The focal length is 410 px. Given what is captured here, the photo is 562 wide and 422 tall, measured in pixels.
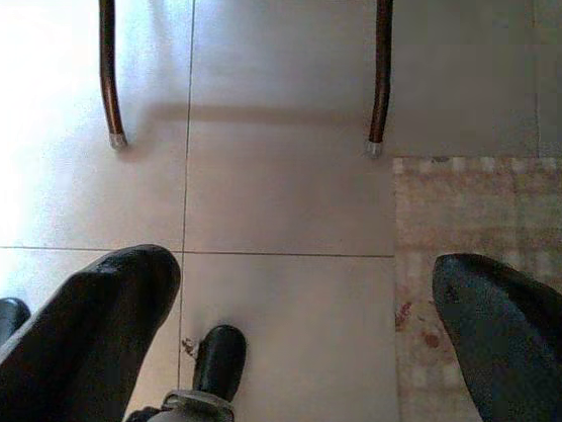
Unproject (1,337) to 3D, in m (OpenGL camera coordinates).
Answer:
(-0.430, -0.194, -0.609)

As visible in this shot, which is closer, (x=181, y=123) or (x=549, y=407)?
(x=549, y=407)

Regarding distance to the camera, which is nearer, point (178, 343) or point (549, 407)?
point (549, 407)

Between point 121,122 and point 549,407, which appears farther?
point 121,122

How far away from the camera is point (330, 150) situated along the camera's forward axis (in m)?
0.702

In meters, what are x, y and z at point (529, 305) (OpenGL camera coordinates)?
(0.043, -0.016, -0.072)

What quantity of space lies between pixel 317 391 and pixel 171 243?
0.336m

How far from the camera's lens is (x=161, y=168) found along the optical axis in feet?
2.237

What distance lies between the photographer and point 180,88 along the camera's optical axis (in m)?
0.699

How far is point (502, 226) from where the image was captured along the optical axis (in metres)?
0.710

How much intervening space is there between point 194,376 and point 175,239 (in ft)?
0.718

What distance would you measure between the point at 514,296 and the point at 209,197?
24.69 inches

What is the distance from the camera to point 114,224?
66.7cm

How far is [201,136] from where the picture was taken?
0.691 meters

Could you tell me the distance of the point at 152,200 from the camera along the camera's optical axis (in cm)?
67.5

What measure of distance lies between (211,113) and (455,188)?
43.6cm

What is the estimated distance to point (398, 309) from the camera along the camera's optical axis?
2.232ft

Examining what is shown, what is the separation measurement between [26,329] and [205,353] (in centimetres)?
60.4

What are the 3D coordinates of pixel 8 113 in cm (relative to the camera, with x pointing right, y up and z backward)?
(-46.5, 16.6, -68.3)

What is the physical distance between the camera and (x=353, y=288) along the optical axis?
678mm

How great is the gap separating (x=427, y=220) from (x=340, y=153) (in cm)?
18.6
